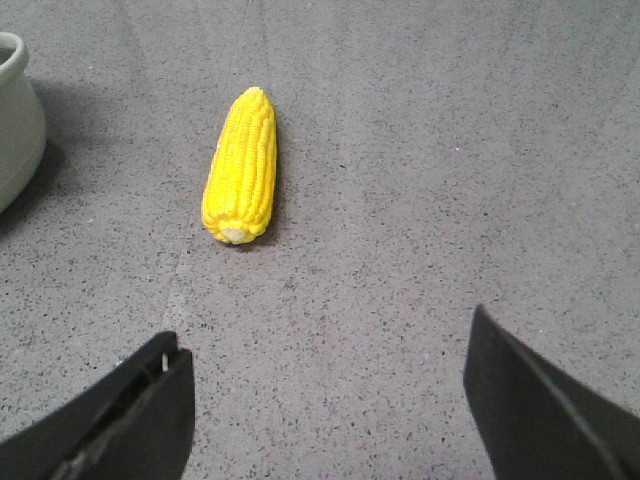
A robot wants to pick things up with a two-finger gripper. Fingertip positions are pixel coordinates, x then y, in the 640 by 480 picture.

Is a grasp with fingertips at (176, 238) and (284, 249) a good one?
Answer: No

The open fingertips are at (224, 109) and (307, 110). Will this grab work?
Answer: No

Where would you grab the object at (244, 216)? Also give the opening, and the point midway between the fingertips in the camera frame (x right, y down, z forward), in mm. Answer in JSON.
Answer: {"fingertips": [[209, 164], [289, 165]], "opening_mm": 68, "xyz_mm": [-58, -54, 418]}

